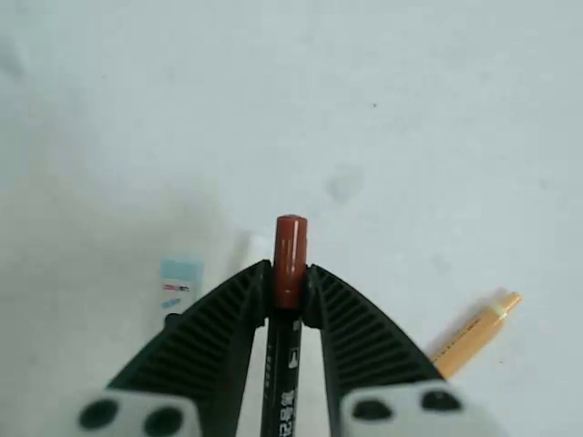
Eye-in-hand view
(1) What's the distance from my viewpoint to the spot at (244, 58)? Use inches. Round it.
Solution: 8 inches from the camera.
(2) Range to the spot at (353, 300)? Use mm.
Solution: I'd estimate 113 millimeters.
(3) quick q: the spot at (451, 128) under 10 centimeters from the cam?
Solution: No
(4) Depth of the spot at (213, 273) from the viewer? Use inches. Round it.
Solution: About 8 inches.
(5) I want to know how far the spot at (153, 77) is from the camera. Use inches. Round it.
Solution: I'd say 7 inches.
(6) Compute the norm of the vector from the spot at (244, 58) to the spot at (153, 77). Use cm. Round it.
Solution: I'd say 4 centimeters.
